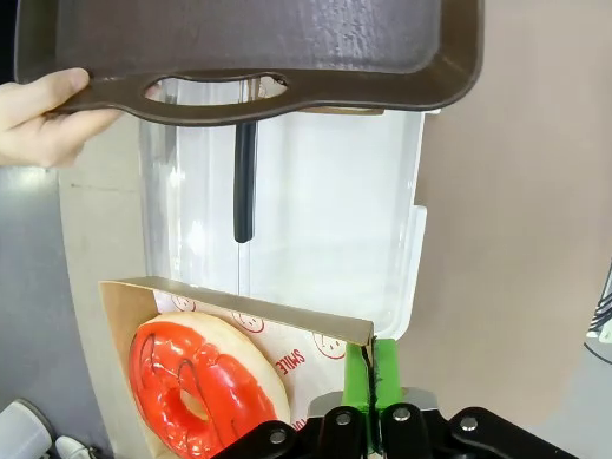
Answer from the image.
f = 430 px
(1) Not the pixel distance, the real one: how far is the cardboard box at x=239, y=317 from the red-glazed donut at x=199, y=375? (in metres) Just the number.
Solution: 0.031
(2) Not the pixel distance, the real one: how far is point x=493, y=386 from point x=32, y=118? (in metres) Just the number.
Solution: 0.585
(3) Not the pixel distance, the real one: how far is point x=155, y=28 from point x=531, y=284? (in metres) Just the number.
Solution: 0.475
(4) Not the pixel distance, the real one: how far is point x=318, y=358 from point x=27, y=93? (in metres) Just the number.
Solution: 0.226
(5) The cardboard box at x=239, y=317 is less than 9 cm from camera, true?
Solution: Nope
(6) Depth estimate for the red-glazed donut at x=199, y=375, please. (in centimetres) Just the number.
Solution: 16.9
